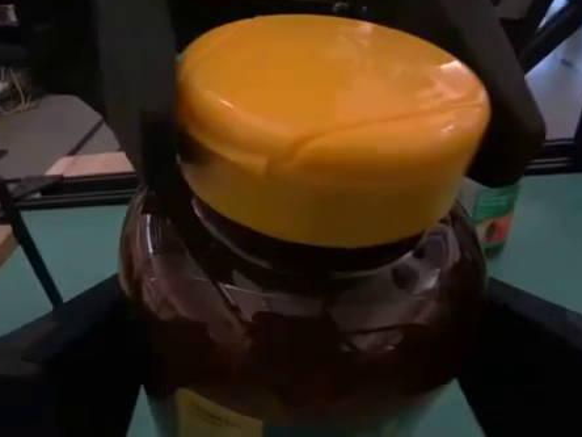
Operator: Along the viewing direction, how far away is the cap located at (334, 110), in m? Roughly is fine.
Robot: It's roughly 0.05 metres from the lens.
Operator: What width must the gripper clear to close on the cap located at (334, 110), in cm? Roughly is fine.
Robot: About 4 centimetres across.
